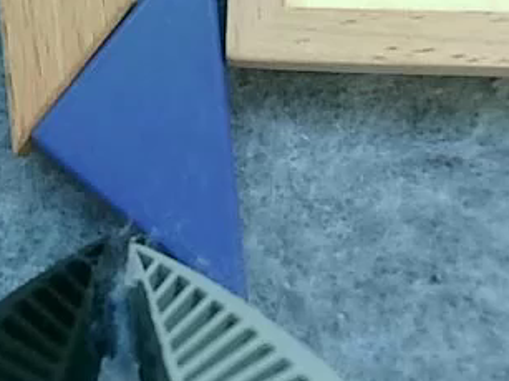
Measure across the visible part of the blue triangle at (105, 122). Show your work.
Physical size ≈ 3.3 cm
Opposite edges: (33, 130), (227, 111)
Apparent size = √((227 - 33)² + (130 - 111)²) = 195 px
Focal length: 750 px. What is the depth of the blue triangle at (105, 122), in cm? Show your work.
Depth = focal length · physical size / apparent size = 750 · 3.3 / 195 = 12.7 cm
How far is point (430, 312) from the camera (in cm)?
12.9
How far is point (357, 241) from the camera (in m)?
0.131
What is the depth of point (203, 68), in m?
0.127
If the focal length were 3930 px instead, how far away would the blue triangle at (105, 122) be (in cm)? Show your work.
Depth = focal length · physical size / apparent size = 3930 · 3.3 / 195 = 66.5 cm
